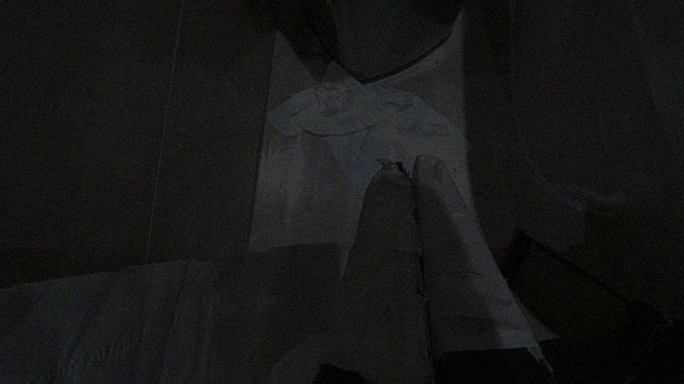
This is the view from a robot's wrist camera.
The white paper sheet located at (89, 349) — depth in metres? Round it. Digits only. 0.13
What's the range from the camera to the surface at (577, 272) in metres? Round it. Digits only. 0.63
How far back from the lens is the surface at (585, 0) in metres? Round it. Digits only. 0.45
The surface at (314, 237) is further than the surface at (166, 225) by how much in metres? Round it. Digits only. 0.24
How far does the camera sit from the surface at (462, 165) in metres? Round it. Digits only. 0.65
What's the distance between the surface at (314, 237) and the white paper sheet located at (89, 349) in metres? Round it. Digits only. 0.51
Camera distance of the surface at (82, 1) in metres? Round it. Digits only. 0.27
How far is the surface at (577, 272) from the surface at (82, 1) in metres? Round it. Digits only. 0.63
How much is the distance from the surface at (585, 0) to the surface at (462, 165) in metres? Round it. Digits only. 0.26
